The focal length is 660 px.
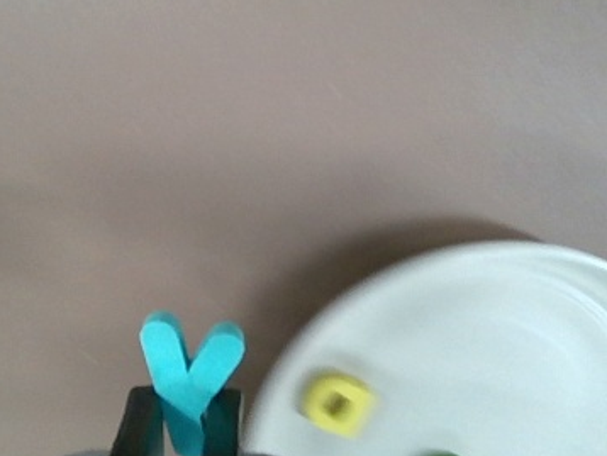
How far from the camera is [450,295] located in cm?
27.5

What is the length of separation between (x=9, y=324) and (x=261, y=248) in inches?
4.22

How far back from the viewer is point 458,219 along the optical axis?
0.275 metres

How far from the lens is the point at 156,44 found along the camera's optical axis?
0.235m

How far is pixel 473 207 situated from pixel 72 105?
16.4 centimetres

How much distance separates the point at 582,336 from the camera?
290mm

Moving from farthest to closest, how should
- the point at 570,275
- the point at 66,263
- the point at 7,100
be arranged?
the point at 570,275, the point at 66,263, the point at 7,100

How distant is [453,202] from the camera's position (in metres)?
0.272

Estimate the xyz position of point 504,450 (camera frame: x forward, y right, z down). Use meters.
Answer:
(0.304, 0.087, 0.097)

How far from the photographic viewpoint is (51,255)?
0.252 metres

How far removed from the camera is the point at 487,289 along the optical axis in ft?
0.907

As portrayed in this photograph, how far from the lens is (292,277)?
0.270 metres

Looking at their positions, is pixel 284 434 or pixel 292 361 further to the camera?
pixel 284 434

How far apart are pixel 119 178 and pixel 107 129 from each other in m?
0.020

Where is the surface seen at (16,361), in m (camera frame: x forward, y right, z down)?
(0.262, -0.119, 0.055)

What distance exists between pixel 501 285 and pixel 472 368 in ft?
0.128

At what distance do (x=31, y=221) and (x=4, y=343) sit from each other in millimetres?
54

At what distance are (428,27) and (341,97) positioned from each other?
41 mm

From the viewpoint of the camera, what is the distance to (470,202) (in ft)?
0.897

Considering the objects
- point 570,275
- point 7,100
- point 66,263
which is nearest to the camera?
point 7,100

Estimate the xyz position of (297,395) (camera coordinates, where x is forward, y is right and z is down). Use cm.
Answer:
(27.6, -0.3, 6.9)

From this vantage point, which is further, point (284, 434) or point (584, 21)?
point (284, 434)
